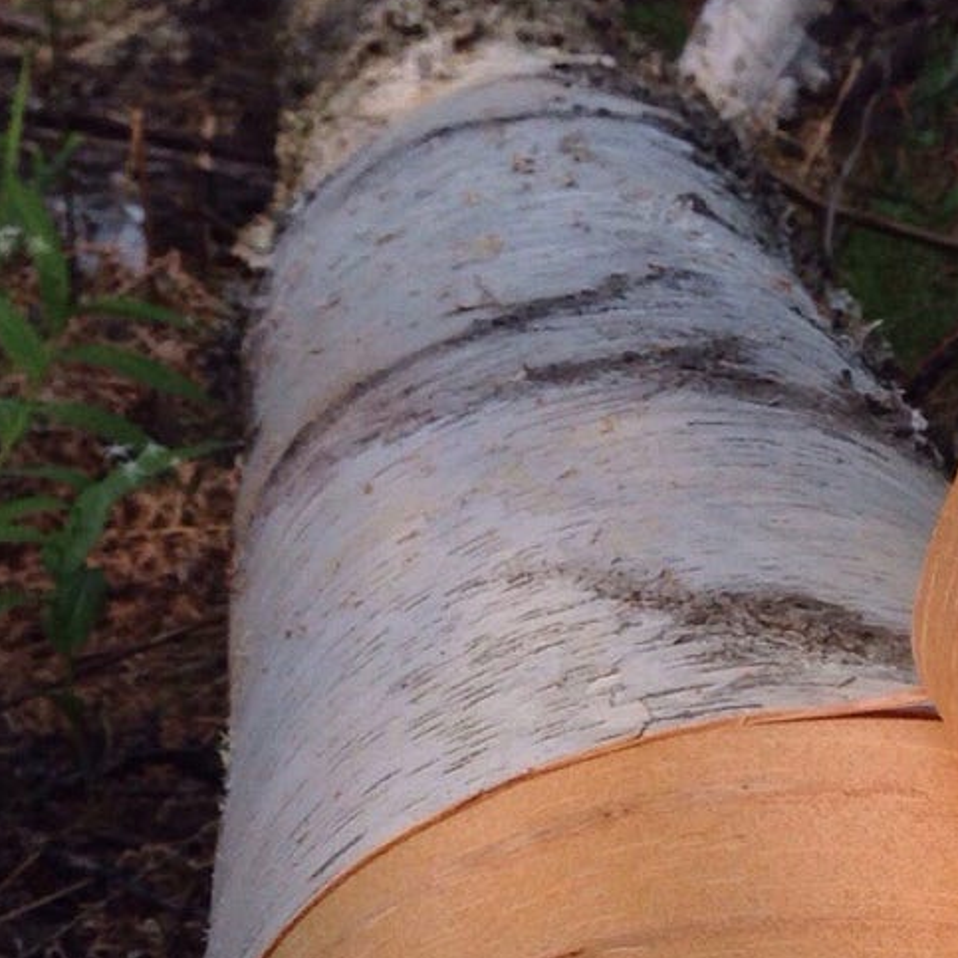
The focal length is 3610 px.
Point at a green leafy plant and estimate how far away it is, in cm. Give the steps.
Location: (40, 423)
Edges: (10, 615), (24, 90)
Span in the image = sqrt((24 - 10)**2 + (615 - 90)**2) = 525 px
Actual span ~ 24.4 cm
Depth = focal length * actual span / span in the image = 3610 * 24.4 / 525 = 167.8 cm
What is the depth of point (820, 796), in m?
0.892
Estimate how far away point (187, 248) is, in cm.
200.6
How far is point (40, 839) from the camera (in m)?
1.460
